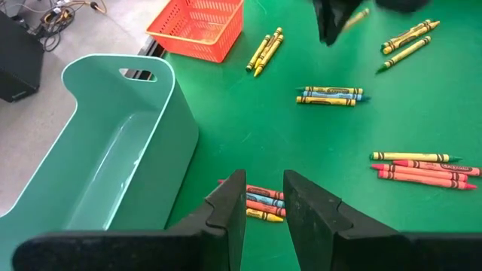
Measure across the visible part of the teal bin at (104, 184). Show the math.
Real size ≈ 18.3 cm
Edges: (49, 150), (172, 204)
Size in the image = √((172 − 49)² + (204 − 150)²) = 134 px
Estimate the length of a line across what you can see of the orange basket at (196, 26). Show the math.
Real size ≈ 16.6 cm
Edges: (147, 31), (240, 31)
Size in the image = 240 − 147 = 93 px
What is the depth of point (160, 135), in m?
0.252
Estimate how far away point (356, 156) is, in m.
0.301
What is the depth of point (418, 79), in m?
0.328
